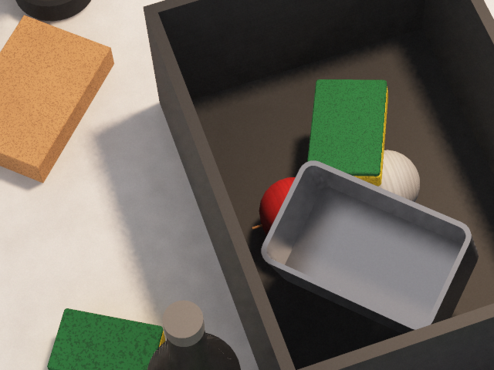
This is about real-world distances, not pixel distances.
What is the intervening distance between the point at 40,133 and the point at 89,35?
0.490 ft

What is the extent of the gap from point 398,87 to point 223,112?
0.183 metres

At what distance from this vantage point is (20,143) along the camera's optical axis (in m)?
1.439

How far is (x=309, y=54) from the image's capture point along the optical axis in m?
1.491

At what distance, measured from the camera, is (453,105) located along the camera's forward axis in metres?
1.475

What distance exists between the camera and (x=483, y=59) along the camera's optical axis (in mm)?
1353

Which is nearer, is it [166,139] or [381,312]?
[381,312]

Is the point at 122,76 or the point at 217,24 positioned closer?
the point at 217,24

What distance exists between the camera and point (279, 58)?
1478mm

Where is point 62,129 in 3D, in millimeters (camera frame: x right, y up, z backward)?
(-186, 56, -1446)

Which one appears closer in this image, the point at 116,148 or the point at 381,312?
the point at 381,312

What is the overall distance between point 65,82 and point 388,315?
0.449 metres

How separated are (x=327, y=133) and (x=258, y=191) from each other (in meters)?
0.111

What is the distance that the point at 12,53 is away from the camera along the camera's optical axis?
149.1 centimetres

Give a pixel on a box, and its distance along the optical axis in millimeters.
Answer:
(45, 93), 1466 millimeters

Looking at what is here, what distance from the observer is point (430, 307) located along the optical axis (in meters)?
1.296

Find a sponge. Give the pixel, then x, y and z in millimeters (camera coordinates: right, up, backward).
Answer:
[350, 126], at (98, 55, -1365)

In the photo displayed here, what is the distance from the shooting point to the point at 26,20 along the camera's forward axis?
1.510 m

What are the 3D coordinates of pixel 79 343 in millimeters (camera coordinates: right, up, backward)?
(-155, -147, -1330)
